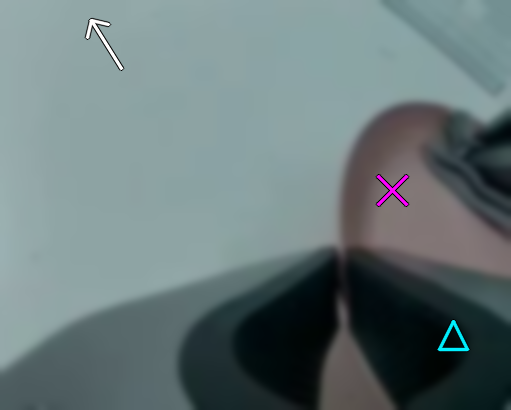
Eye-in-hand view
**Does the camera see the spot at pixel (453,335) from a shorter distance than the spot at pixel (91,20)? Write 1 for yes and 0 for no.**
1

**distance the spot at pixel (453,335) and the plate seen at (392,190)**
4.8 inches.

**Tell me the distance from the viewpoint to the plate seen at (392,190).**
6.5 inches.

